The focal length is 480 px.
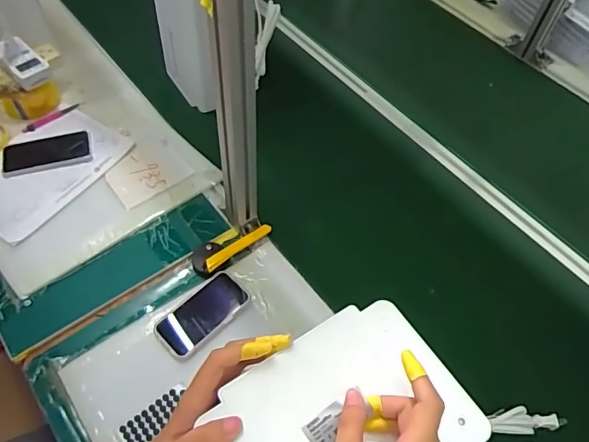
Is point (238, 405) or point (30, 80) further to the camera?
point (30, 80)

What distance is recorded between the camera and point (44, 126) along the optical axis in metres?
0.98

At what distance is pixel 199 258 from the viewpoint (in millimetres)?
834

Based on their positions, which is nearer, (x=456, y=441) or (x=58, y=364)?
(x=456, y=441)

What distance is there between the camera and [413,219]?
37.60 inches

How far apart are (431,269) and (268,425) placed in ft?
2.13

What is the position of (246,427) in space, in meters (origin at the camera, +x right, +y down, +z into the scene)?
(-0.037, 0.157, 0.363)

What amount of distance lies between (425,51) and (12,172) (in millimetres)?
1033

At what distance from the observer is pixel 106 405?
2.247 ft

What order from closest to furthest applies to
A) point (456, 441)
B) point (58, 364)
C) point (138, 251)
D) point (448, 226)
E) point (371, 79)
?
1. point (456, 441)
2. point (58, 364)
3. point (138, 251)
4. point (448, 226)
5. point (371, 79)

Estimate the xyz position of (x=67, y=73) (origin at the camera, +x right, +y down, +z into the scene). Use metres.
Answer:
(-0.508, -0.329, 1.077)

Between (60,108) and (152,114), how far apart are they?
0.19 m

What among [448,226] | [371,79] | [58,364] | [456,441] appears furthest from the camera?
[371,79]

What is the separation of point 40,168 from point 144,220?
0.805 feet

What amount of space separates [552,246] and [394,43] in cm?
71.9

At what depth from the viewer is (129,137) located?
0.98 metres

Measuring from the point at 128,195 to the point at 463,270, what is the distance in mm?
654

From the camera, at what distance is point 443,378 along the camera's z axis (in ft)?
1.26

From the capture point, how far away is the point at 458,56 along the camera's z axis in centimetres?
126.8

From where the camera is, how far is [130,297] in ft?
2.60

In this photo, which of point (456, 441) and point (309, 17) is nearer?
point (456, 441)

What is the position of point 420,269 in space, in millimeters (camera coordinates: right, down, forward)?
(250, 96, 949)

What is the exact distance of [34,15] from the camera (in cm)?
99.1
